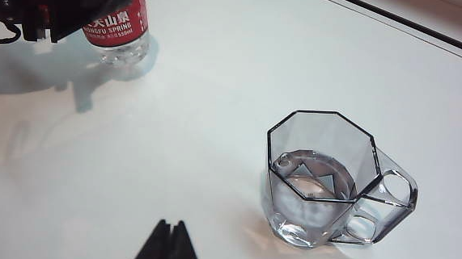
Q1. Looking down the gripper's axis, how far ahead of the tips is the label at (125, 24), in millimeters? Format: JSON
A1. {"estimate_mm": 305}

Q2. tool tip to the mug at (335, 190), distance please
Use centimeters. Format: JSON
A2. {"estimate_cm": 27.0}

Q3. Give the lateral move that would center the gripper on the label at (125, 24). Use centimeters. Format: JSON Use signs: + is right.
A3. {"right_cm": -8.5}

